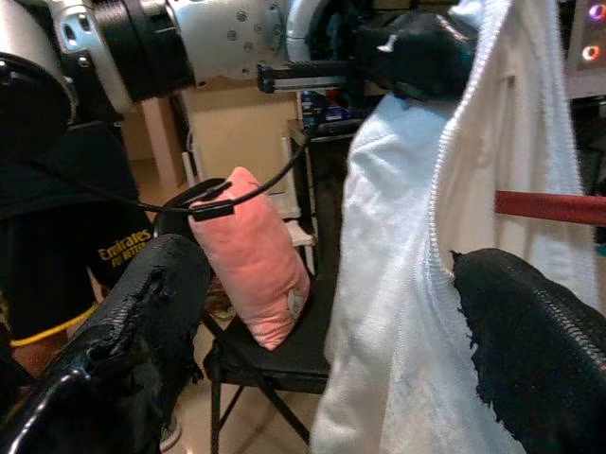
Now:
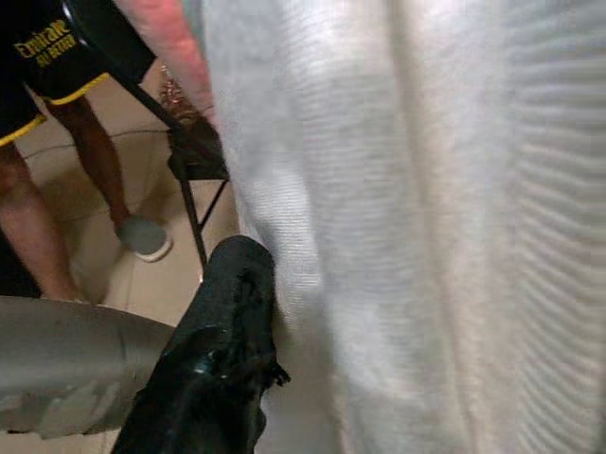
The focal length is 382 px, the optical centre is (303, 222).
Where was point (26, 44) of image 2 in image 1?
[108, 250]
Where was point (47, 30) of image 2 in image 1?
[127, 239]
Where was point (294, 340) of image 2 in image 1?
out of view
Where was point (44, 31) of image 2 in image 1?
[124, 239]
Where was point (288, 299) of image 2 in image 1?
out of view
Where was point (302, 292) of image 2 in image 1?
out of view
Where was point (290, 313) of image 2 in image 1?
out of view
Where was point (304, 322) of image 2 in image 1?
out of view
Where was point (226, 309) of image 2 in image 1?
on the gripper
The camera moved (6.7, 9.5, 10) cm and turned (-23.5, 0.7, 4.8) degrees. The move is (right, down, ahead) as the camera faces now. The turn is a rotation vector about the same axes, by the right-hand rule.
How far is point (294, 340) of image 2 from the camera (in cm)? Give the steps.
In image 1: out of view, so can't triangulate
Estimated depth ≈ 8.5 cm
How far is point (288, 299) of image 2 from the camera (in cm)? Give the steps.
In image 1: out of view, so can't triangulate
Estimated depth ≈ 8.3 cm
